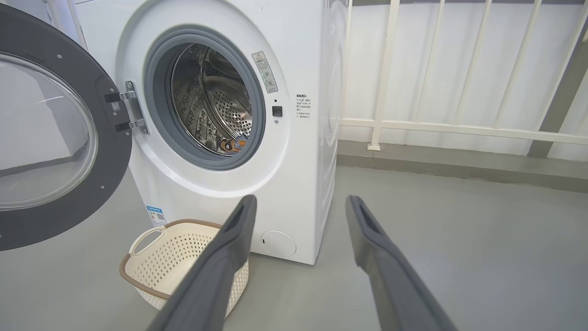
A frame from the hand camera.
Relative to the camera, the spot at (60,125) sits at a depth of 0.418 metres.
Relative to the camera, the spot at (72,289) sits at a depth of 0.574 metres.
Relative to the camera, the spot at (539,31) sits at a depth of 0.843 metres.
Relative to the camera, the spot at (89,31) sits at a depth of 0.472 metres.
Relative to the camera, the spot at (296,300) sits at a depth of 0.536 metres.
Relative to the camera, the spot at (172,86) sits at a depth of 0.573 metres.
